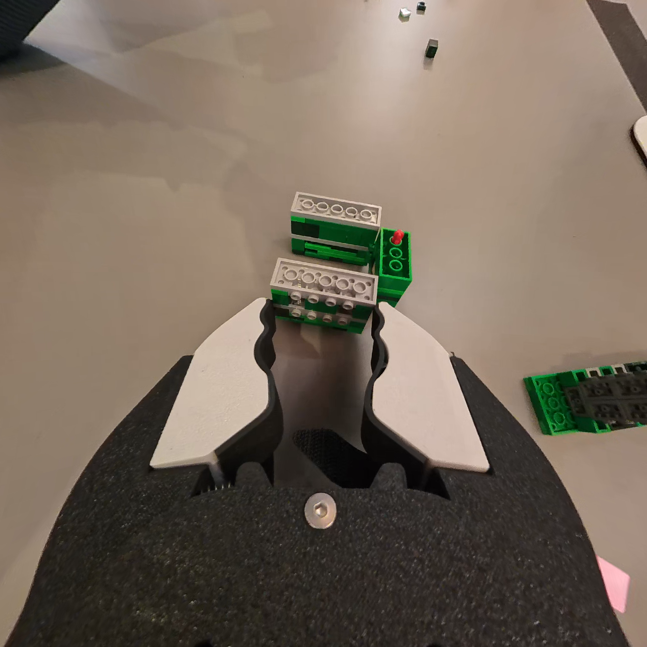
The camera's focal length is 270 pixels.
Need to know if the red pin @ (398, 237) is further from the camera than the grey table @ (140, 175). No
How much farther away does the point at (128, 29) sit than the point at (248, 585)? It's 18.5 cm farther away.
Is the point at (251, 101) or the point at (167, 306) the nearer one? Closer: the point at (167, 306)
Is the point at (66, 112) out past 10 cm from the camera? Yes
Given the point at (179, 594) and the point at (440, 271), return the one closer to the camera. The point at (179, 594).
